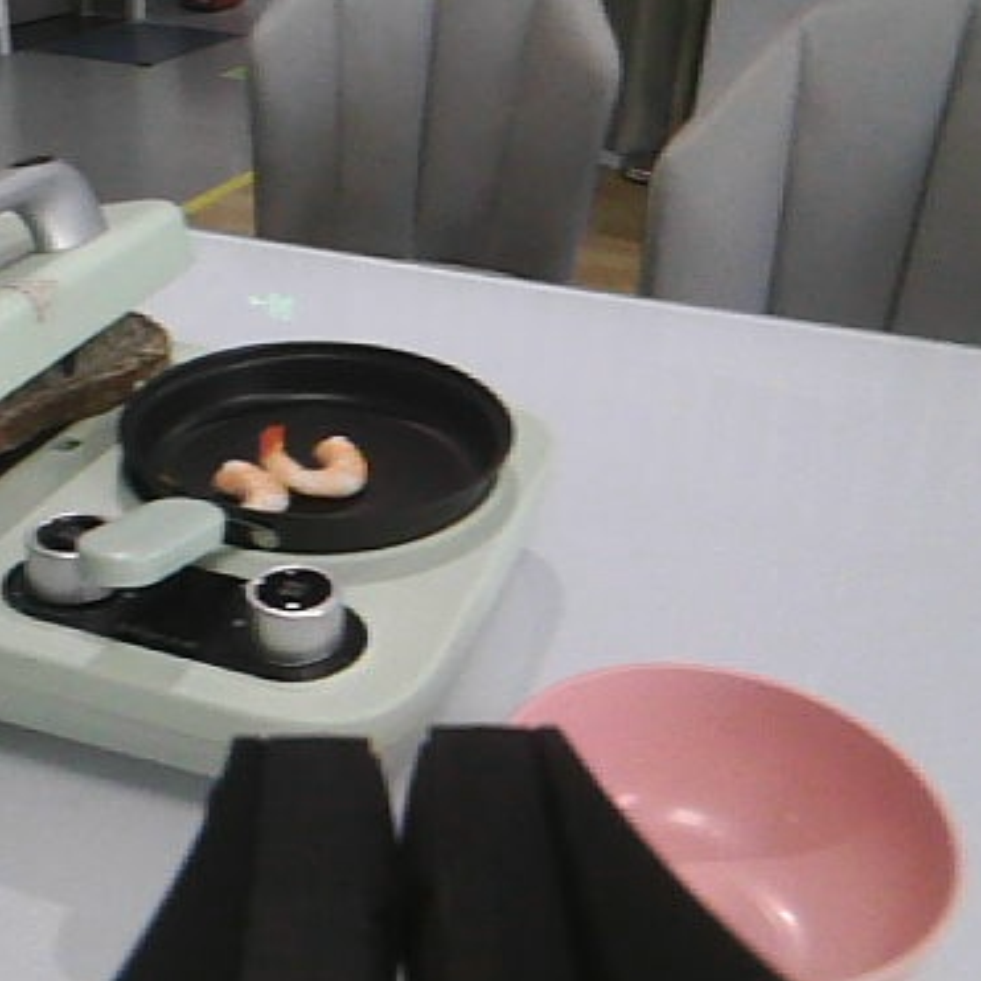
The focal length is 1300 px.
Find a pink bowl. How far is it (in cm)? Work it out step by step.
Pixel: (784, 810)
Endpoints: (633, 666), (926, 948)
Apparent size = √((926 − 633)² + (948 − 666)²) = 407 px
True size ≈ 12.3 cm
Depth = focal length × true size ÷ apparent size = 1300 × 12.3 ÷ 407 = 39.3 cm
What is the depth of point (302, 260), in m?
0.955
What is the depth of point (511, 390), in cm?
76.5
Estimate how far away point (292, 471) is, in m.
0.525
